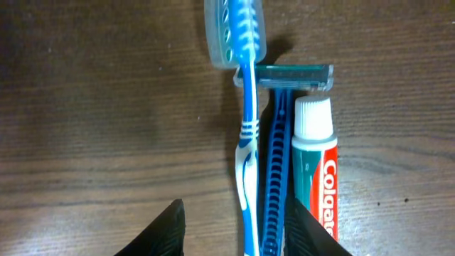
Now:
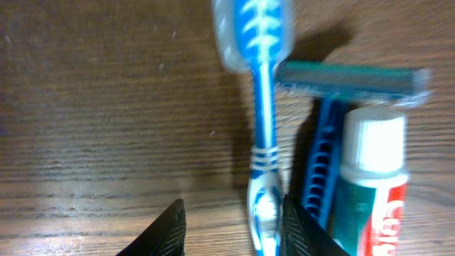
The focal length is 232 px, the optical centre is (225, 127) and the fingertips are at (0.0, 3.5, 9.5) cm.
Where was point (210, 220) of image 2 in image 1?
[200, 188]
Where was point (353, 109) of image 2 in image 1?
[298, 97]
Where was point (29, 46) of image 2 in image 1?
[65, 56]
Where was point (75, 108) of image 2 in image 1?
[96, 100]
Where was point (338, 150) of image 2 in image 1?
[289, 127]
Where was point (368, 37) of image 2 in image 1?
[306, 46]
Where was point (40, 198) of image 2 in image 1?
[65, 172]
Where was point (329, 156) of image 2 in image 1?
[283, 133]
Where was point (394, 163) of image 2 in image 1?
[327, 132]
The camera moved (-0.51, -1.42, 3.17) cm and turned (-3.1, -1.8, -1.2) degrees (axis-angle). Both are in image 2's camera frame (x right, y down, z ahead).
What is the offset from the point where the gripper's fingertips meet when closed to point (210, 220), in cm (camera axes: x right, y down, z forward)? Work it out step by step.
Match in image 1: (200, 188)
Lens distortion: small
Corrected for the turn = (200, 188) rotated by (3.1, 1.8, 1.2) degrees = (206, 174)
Parallax in y = 174 − 220 = -46 px
Pixels from centre = 174 − 127 = 47 px
Depth = (focal length × move down − pixels from centre × move ahead) / parallax = (232 × (-1.42) − 47 × 3.17) / (-46) = (-329.44 − 148.99) / (-46) = -478.43 / (-46) = 10.4 cm
Right of the camera = (x − centre x) × depth / focal length = (210 − 225) × 10.4 / 232 = -0.7 cm
Down from the camera = (y − centre y) × depth / focal length = (220 − 127) × 10.4 / 232 = 4.2 cm
Offset = (right, down, depth) − fingertips = (-0.7, 4.2, 10.4) − (0.0, 3.5, 9.5) = (-0.7, 0.7, 0.9) cm
Would closing now pinch that exact spot? maybe
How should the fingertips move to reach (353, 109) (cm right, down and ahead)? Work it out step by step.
Match in image 1: (298, 97)
Lens distortion: small
Corrected for the turn = (298, 97) rotated by (3.1, 1.8, 1.2) degrees = (308, 85)
Parallax in x = 308 − 353 = -45 px
Pixels from centre = 308 − 225 = 83 px
Depth = (focal length × move right − pixels from centre × move ahead) / parallax = (232 × (-0.51) − 83 × 3.17) / (-45) = (-118.32 − 263.11) / (-45) = -381.43 / (-45) = 8.5 cm
Right of the camera = (x − centre x) × depth / focal length = (353 − 225) × 8.5 / 232 = 4.7 cm
Down from the camera = (y − centre y) × depth / focal length = (109 − 127) × 8.5 / 232 = -0.7 cm
Offset = (right, down, depth) − fingertips = (4.7, -0.7, 8.5) − (0.0, 3.5, 9.5) = (4.7, -4.2, -1.0) cm
Would closing now pinch that exact spot? no
